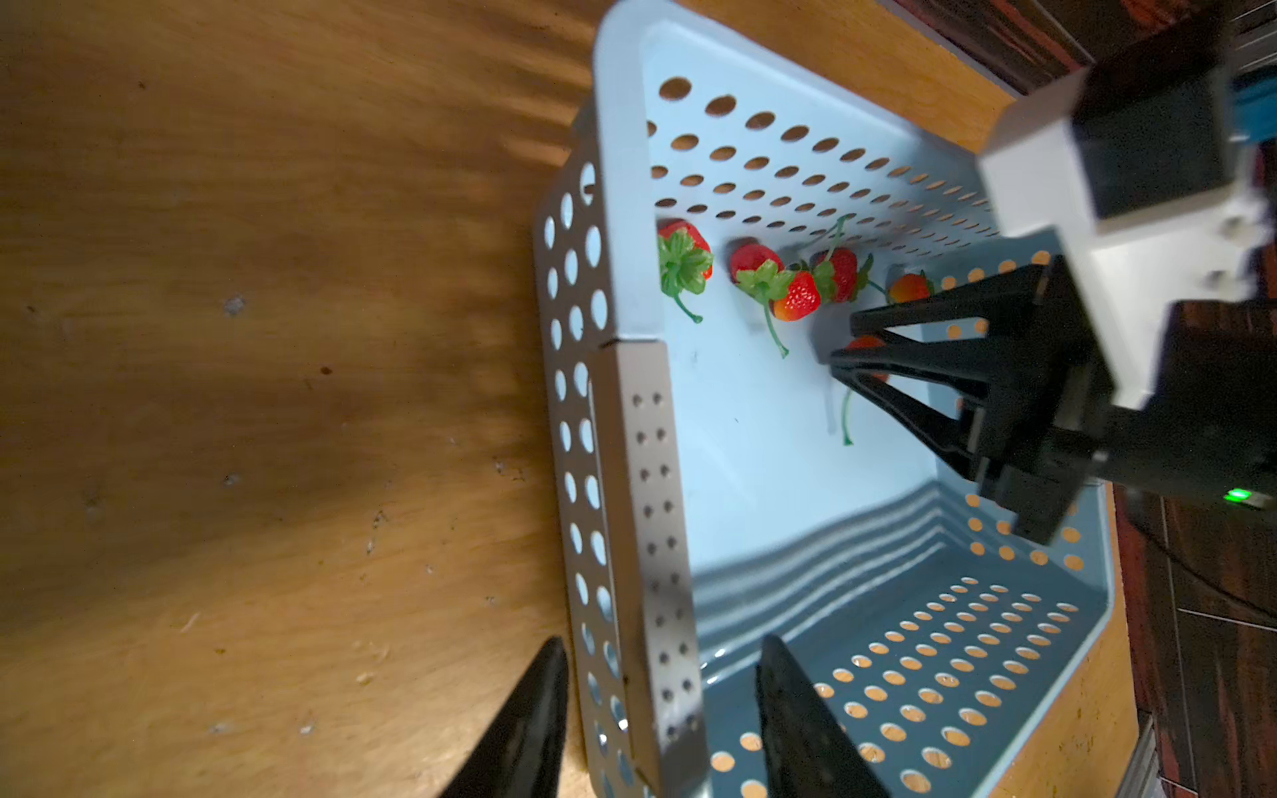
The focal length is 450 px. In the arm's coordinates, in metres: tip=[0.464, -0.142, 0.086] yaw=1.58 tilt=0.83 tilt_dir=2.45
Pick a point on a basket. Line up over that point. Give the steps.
Basket: at (742, 530)
Going straight down, the gripper lands at: (645, 652)
Error right in the image ≈ 0.101 m
Error up in the image ≈ 0.009 m
Image right, in the arm's axes = (cos(yaw), sin(yaw)) = (cos(1.58), sin(1.58)) = (-0.009, 1.000)
Image up, in the arm's axes = (-sin(yaw), cos(yaw)) = (-1.000, -0.009)
Move = error right · image right + error up · image up = 0.101 · (-0.009, 1.000) + 0.009 · (-1.000, -0.009) = (-0.010, 0.101) m
Target = tip + move = (0.464, -0.142) + (-0.010, 0.101) = (0.454, -0.041) m
Distance to move = √((-0.010)² + 0.101²) = 0.101 m
Lined up already (within 0.02 m)? 0.101 ≥ 0.02, so no
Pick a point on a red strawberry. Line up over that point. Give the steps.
Red strawberry: at (800, 300)
Going straight down, the gripper lands at: (645, 652)
Error right in the image ≈ 0.116 m
Error up in the image ≈ 0.107 m
Image right, in the arm's axes = (cos(yaw), sin(yaw)) = (cos(1.58), sin(1.58)) = (-0.009, 1.000)
Image up, in the arm's axes = (-sin(yaw), cos(yaw)) = (-1.000, -0.009)
Move = error right · image right + error up · image up = 0.116 · (-0.009, 1.000) + 0.107 · (-1.000, -0.009) = (-0.108, 0.115) m
Target = tip + move = (0.464, -0.142) + (-0.108, 0.115) = (0.356, -0.027) m
Distance to move = √((-0.108)² + 0.115²) = 0.158 m
Lined up already (within 0.02 m)? 0.158 ≥ 0.02, so no
